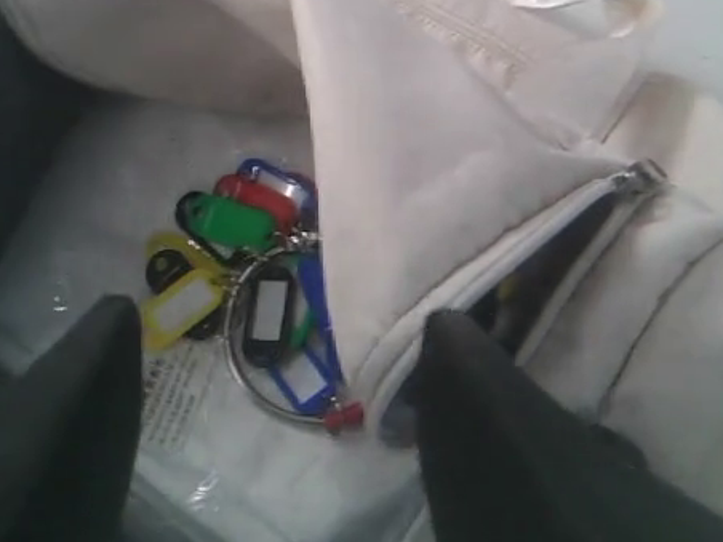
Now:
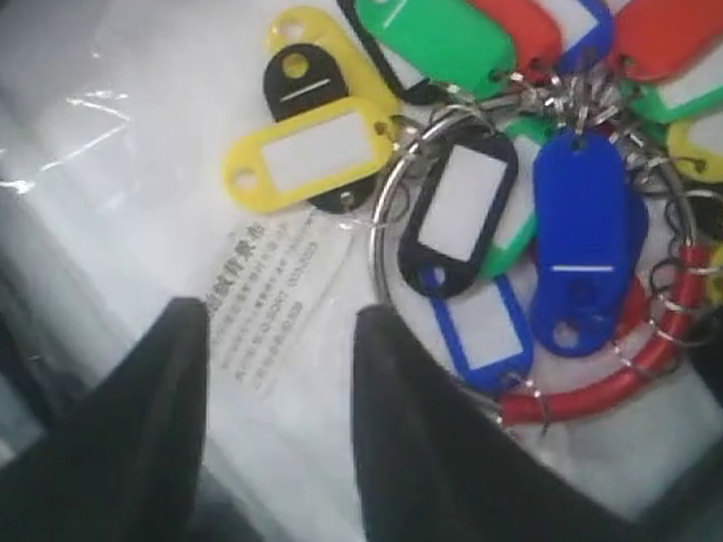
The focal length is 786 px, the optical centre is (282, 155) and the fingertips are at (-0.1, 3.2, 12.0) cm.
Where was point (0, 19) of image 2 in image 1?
out of view
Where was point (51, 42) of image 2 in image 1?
[26, 290]
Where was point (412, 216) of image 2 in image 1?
[245, 325]
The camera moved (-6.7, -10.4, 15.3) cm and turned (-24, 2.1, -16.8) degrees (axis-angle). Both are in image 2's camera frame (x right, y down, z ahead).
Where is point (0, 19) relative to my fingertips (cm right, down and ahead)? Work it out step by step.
Same point in image 1: out of view, so can't triangulate
Estimated depth ≈ 21.5 cm
Right of the camera = (x - centre x) × depth / focal length = (0 - 282) × 21.5 / 786 = -7.7 cm
Down from the camera = (y - centre y) × depth / focal length = (19 - 155) × 21.5 / 786 = -3.7 cm
From the fingertips = (right, down, depth) - fingertips = (-7.7, -3.7, 21.5) - (-0.1, 3.2, 12.0) = (-7.6, -6.9, 9.5) cm
If I closed now, would that point be between the fingertips? no
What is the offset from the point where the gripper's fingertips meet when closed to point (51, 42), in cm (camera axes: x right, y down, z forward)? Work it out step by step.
Same point in image 1: (26, 290)
Lens distortion: small
Corrected for the turn = (26, 290) rotated by (24, -2.1, 16.8) degrees = (4, -130)
Parallax in y = -130 - 42 = -172 px
Pixels from centre = -130 - 155 = -285 px
Depth = (focal length × move down - pixels from centre × move ahead) / parallax = (786 × (-10.4) - (-285) × 15.3) / (-172) = (-8174.4 - (-4360.5)) / (-172) = -3813.9 / (-172) = 22.2 cm
Right of the camera = (x - centre x) × depth / focal length = (51 - 282) × 22.2 / 786 = -6.5 cm
Down from the camera = (y - centre y) × depth / focal length = (42 - 155) × 22.2 / 786 = -3.2 cm
From the fingertips = (right, down, depth) - fingertips = (-6.5, -3.2, 22.2) - (-0.1, 3.2, 12.0) = (-6.4, -6.4, 10.2) cm
If I closed now, would that point be between the fingertips? no
